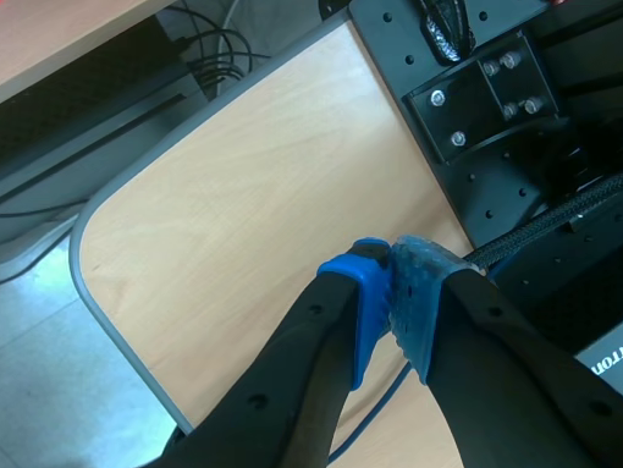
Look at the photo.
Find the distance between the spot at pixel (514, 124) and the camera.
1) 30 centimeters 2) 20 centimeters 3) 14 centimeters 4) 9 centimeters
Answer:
1
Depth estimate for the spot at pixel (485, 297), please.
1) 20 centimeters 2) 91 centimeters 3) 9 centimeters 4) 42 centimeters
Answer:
3
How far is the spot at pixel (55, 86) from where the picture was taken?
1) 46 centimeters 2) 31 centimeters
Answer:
1
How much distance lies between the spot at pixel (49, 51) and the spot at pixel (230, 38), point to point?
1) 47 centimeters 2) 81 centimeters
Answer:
2
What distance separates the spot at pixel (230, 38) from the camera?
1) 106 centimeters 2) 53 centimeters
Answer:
1
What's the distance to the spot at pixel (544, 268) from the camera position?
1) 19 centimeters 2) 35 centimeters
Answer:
2
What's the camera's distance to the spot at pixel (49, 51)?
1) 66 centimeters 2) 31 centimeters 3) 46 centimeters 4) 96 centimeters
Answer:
2
